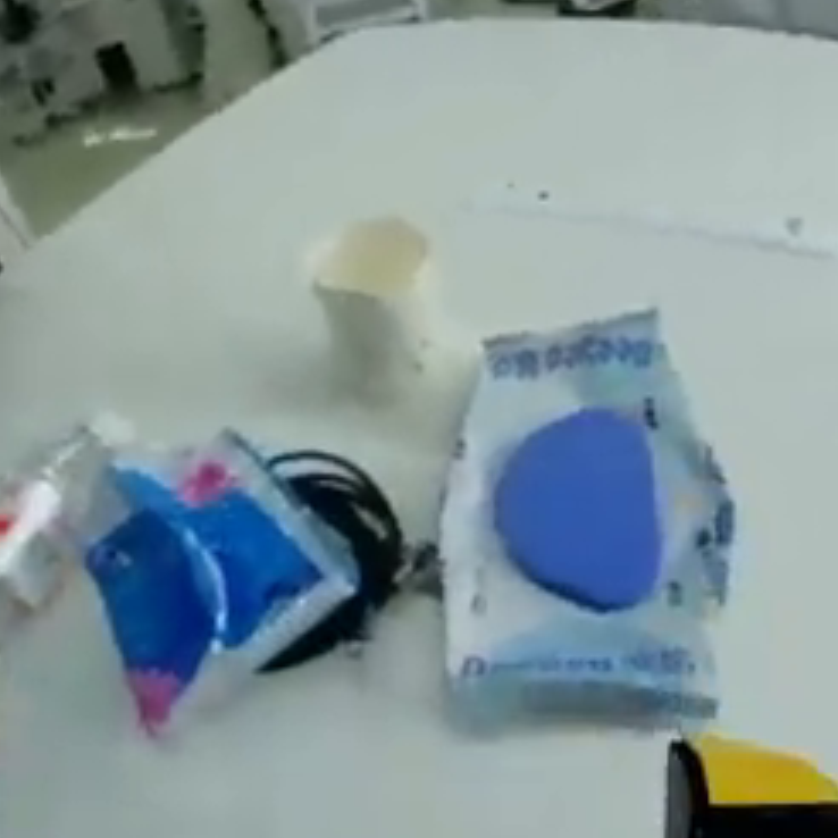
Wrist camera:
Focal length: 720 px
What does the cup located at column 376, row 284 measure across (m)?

0.056m

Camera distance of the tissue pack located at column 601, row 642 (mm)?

256mm

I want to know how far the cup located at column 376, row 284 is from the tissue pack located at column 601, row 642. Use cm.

20.0cm

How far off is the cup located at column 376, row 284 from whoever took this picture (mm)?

354mm

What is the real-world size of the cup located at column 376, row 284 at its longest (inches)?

3.7in

